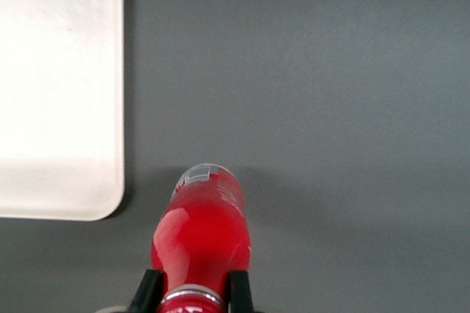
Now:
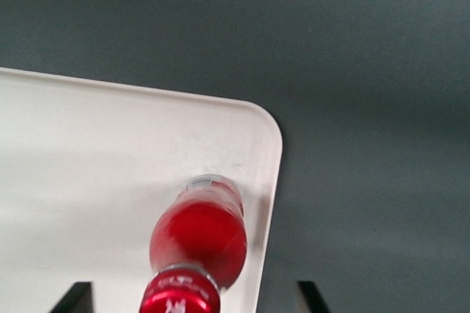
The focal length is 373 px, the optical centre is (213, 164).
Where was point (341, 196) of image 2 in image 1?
[189, 2]
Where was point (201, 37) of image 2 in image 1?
out of view
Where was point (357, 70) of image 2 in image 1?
out of view
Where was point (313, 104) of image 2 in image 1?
out of view
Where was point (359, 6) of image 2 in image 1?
out of view
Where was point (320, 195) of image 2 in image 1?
[169, 2]
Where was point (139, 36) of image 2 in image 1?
out of view
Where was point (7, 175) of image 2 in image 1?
out of view
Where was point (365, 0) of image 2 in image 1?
out of view
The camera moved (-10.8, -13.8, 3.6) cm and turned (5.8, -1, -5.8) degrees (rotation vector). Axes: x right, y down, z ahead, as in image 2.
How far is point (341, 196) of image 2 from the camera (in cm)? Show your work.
Same point in image 1: (189, 2)
Lens distortion: small
Corrected for the turn = (189, 2) rotated by (-5.8, 1, 5.8) degrees = (210, 44)
Parallax in y = 44 − 196 = -152 px
Pixels from centre = 44 − 164 = -120 px
Depth = (focal length × move down − pixels from centre × move ahead) ÷ parallax = (373 × (-13.8) − (-120) × 3.6) ÷ (-152) = (-5147.4 − (-432)) ÷ (-152) = -4715.4 ÷ (-152) = 31.0 cm
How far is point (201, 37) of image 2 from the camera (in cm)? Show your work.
Same point in image 1: out of view, so can't triangulate
Depth ≈ 29.5 cm
